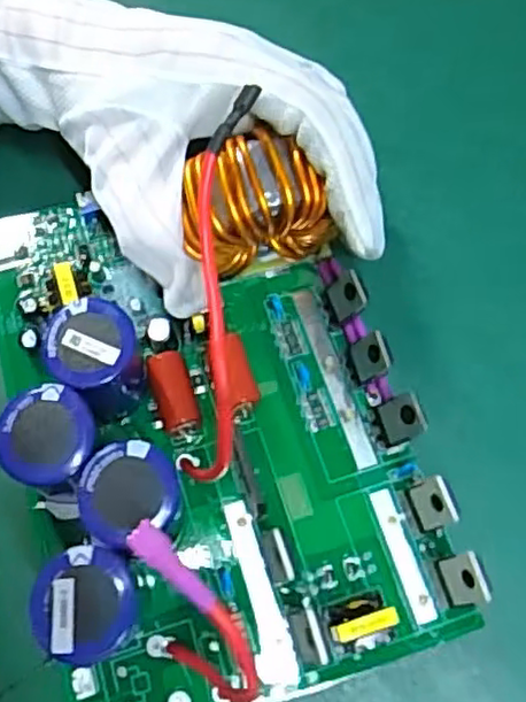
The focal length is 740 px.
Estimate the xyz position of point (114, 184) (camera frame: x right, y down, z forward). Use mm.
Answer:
(-54, -61, 258)

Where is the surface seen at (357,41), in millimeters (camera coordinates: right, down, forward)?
(45, -150, 342)

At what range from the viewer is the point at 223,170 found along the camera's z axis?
24.6 centimetres

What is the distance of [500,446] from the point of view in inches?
11.33

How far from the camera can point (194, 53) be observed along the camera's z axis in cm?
24.6

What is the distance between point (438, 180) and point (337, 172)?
0.10 meters

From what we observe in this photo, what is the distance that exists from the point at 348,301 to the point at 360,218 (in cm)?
4.3

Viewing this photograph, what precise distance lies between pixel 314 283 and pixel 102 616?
5.85 inches

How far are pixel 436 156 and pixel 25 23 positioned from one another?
0.18m

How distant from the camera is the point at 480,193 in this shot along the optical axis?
326mm

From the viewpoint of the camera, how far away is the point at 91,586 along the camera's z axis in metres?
0.21

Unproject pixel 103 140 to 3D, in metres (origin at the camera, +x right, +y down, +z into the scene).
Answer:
(-0.058, -0.077, 0.256)

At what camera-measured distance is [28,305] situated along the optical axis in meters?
0.28

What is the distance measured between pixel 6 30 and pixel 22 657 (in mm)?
224

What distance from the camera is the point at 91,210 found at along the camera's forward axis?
299 mm

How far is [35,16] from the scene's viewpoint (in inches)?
10.12

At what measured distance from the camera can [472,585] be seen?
0.25 m

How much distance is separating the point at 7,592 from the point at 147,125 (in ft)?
0.56
